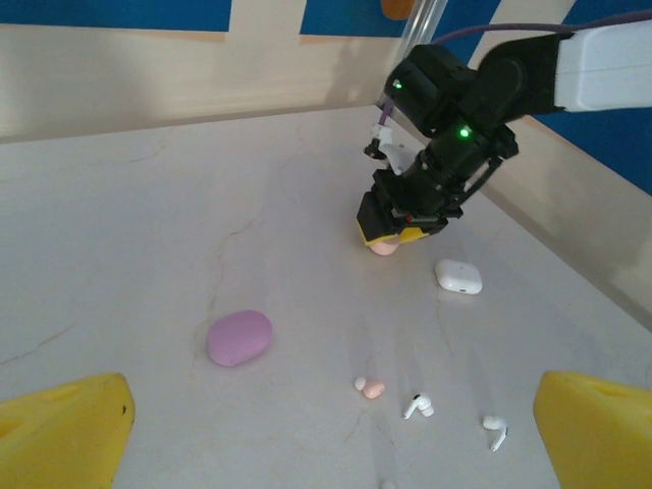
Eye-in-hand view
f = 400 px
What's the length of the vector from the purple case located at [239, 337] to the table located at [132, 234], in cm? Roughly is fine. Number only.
18
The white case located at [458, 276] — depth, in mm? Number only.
500
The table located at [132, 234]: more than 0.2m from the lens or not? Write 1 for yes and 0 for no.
1
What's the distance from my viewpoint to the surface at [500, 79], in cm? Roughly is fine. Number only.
32
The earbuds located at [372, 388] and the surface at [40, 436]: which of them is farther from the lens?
earbuds located at [372, 388]
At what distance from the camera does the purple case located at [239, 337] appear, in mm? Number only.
354
